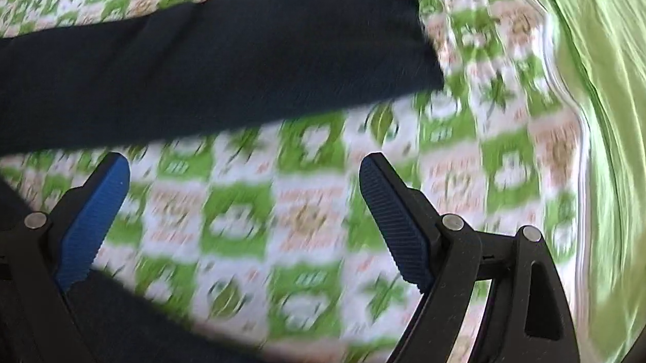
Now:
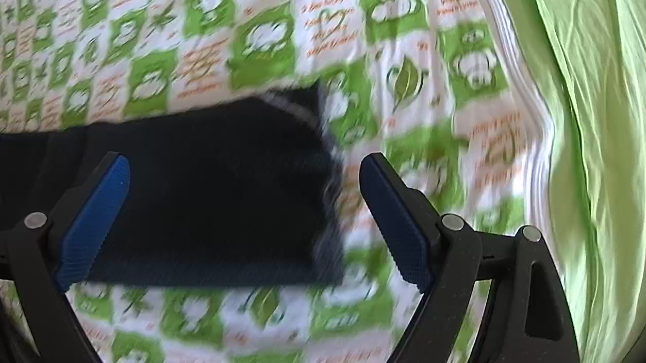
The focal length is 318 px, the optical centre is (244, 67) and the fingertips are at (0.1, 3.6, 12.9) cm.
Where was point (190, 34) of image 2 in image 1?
out of view
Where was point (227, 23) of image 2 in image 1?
out of view
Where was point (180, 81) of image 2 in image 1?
out of view
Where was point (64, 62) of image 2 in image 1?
out of view
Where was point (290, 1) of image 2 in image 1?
out of view
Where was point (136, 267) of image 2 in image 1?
[260, 100]
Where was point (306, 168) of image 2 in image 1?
[405, 19]
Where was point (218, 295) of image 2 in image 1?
[339, 119]
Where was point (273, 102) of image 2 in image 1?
out of view
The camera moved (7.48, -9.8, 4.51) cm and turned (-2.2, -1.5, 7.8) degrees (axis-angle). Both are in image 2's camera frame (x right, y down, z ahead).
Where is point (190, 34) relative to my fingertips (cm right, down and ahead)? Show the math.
Match in image 1: out of view, so can't triangulate
Depth ~ 20.4 cm
Right of the camera = (x - centre x) * depth / focal length = (190 - 244) * 20.4 / 318 = -3.5 cm
Down from the camera = (y - centre y) * depth / focal length = (34 - 67) * 20.4 / 318 = -2.1 cm
From the fingertips = (right, down, depth) - fingertips = (-3.5, -2.1, 20.4) - (0.1, 3.6, 12.9) = (-3.6, -5.7, 7.5) cm
Between the fingers? no
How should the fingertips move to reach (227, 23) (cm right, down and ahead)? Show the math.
Match in image 1: out of view, so can't triangulate
Depth ~ 19.5 cm
Right of the camera = (x - centre x) * depth / focal length = (227 - 244) * 19.5 / 318 = -1.0 cm
Down from the camera = (y - centre y) * depth / focal length = (23 - 67) * 19.5 / 318 = -2.7 cm
From the fingertips = (right, down, depth) - fingertips = (-1.0, -2.7, 19.5) - (0.1, 3.6, 12.9) = (-1.1, -6.3, 6.6) cm
Between the fingers? no
